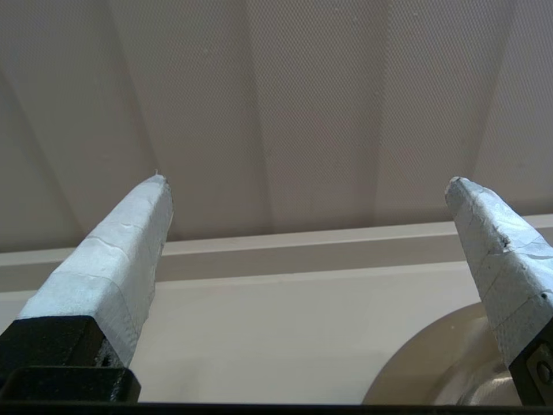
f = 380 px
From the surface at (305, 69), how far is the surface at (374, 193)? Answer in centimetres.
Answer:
roughly 11.4 cm
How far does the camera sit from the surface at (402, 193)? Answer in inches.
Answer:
Approximately 12.0 in.
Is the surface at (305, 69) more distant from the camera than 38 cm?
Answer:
No.
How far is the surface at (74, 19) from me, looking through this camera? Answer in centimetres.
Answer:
Estimated at 24.6 cm.
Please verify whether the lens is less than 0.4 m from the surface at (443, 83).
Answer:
Yes.
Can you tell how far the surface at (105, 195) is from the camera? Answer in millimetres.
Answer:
Looks like 326 mm.
